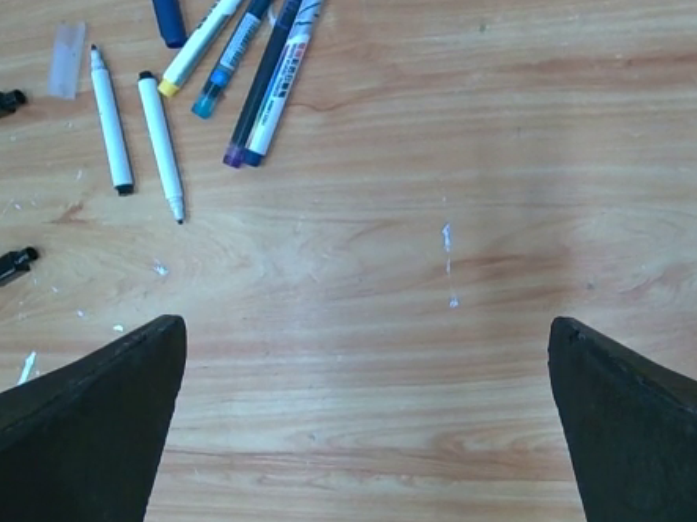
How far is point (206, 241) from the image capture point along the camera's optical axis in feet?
1.096

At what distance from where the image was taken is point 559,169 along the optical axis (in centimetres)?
28.7

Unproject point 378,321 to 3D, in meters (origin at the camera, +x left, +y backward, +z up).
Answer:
(-0.015, -0.312, -0.031)

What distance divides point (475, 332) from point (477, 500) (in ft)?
0.275

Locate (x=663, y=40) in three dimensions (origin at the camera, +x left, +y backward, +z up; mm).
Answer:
(-145, -273, 102)

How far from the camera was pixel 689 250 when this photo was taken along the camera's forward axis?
0.274 meters

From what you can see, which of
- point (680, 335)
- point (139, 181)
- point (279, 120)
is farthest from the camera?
point (139, 181)

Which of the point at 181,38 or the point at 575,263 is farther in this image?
the point at 181,38

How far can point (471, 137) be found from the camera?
29.7 centimetres

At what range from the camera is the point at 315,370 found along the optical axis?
1.053 feet

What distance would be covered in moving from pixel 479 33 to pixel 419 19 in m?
0.031

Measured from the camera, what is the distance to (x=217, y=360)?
0.335 metres

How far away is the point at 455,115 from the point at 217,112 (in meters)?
0.127

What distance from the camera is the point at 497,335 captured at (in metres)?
0.297

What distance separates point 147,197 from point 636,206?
25.4 cm

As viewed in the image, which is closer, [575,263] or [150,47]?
[575,263]

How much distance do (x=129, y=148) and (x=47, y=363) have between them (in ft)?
0.444

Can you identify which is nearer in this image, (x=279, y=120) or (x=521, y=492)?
(x=521, y=492)

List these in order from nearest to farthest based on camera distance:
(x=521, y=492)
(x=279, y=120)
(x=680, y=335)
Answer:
(x=680, y=335) → (x=521, y=492) → (x=279, y=120)

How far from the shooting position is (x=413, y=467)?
1.016ft

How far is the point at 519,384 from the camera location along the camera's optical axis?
0.295m

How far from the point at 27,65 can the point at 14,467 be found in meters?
0.343

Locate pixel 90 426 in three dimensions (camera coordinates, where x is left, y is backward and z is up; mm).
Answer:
(42, -102, -27)
